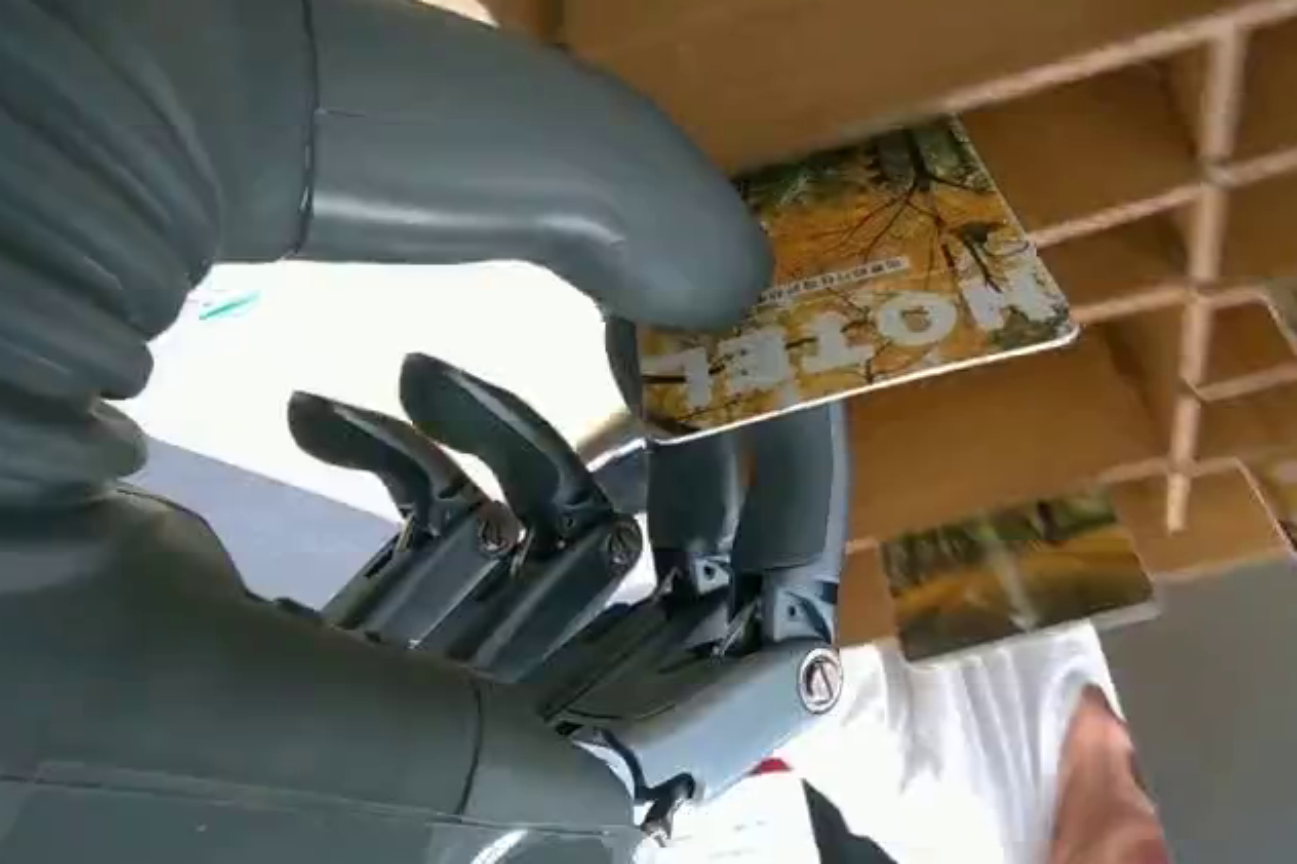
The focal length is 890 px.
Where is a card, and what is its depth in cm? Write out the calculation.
Position in the image: (1027, 569)
Opposite edges: (892, 599), (1136, 551)
Size in pixels = √((1136 - 892)² + (599 - 551)²) = 249 px
True size ≈ 5.6 cm
Depth = focal length · true size / size in pixels = 890 · 5.6 / 249 = 20.0 cm
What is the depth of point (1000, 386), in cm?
22.7
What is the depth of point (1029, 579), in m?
0.205
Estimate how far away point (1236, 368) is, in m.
0.185
